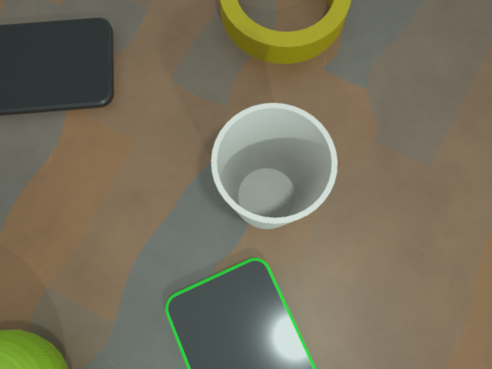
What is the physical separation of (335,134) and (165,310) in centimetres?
17.5

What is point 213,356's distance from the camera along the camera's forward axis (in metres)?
0.279

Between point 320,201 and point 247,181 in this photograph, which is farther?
point 247,181

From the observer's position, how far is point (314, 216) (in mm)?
310

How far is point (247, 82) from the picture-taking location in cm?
33.6

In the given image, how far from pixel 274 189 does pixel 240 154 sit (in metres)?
0.049

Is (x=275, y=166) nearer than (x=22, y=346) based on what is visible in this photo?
No

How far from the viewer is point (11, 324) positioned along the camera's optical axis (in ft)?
0.957

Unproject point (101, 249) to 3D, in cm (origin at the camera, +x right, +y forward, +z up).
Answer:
(-10.2, 30.4, -4.5)

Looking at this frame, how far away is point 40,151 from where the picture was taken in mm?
322

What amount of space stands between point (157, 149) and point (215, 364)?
0.508 feet

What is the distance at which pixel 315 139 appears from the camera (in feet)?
0.802

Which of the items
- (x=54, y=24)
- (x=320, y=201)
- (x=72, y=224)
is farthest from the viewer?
(x=54, y=24)

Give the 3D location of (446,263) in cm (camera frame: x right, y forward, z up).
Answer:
(13.9, 30.2, -5.5)

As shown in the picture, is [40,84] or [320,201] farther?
[40,84]

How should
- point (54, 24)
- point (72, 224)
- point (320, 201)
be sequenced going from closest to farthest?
point (320, 201) → point (72, 224) → point (54, 24)

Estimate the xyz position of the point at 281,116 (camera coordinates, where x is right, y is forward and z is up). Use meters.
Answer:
(0.020, 0.245, 0.038)

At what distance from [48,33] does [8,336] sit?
0.224 metres

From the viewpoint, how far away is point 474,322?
0.959 feet

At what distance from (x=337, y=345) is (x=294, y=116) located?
0.156 metres

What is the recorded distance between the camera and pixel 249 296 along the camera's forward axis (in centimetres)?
28.8

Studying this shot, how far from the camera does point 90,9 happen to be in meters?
0.352

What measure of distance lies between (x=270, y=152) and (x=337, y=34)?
121 mm
